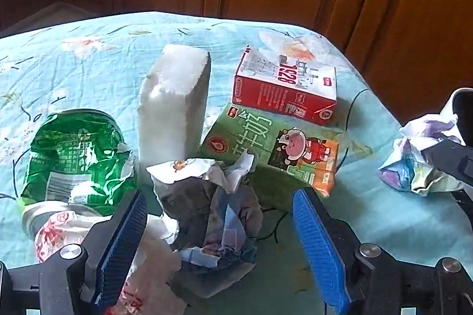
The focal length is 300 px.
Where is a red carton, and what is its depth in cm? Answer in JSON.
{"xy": [288, 87], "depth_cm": 22.9}
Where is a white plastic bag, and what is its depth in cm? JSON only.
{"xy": [139, 288], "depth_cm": 10.4}
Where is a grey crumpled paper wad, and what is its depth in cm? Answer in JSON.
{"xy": [215, 221], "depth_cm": 13.3}
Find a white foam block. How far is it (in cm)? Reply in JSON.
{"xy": [175, 102], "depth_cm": 13.5}
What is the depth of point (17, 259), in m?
0.14
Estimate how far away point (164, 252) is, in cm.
11.5
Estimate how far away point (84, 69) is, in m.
0.26
